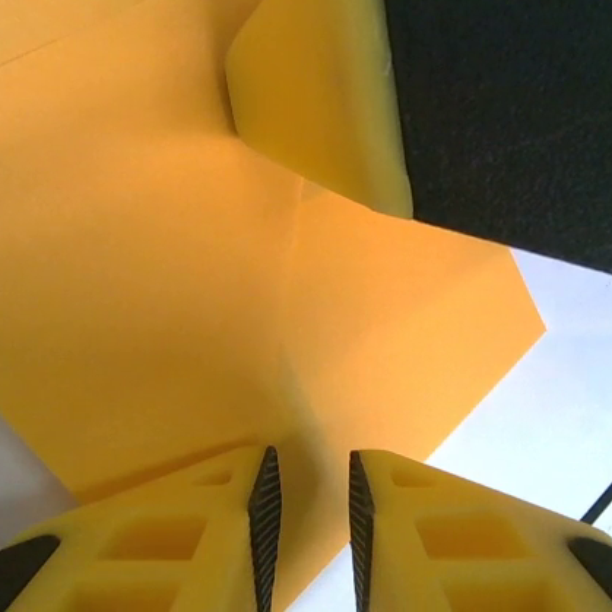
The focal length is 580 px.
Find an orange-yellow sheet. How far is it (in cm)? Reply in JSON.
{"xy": [158, 301], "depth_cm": 8.9}
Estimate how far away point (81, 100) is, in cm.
8.4
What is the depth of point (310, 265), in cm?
10.3
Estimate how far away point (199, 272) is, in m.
0.09
